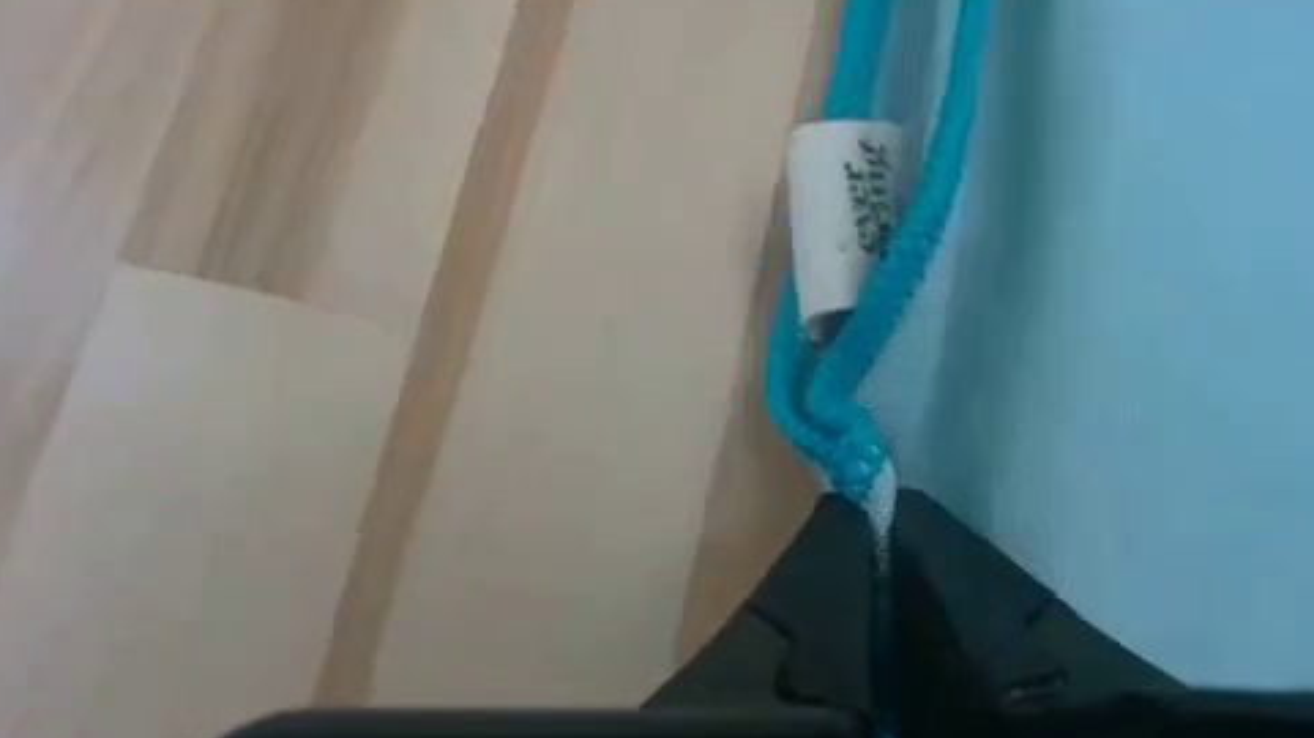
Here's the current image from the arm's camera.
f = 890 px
the white tag depth	117 mm
approx. length of the white tag	26 mm
the white tag grasp width	13 mm
